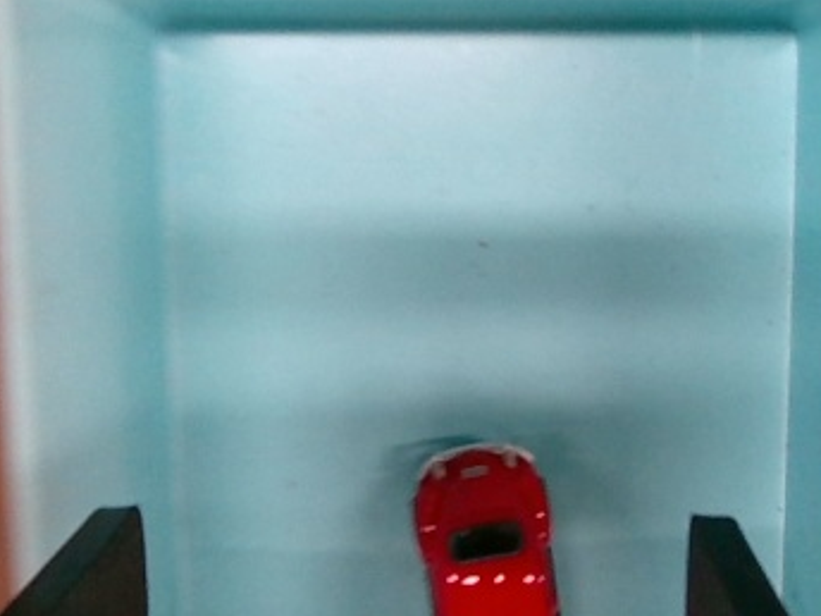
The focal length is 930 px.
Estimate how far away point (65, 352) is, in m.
0.245
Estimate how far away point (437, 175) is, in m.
0.324
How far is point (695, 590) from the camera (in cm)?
14.0
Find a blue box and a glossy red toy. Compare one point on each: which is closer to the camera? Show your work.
Blue box: pixel (626, 204), depth: about 33.0 cm
Glossy red toy: pixel (483, 497), depth: about 30.0 cm
Compare the depths: 30.0 < 33.0
Closer to the camera: glossy red toy
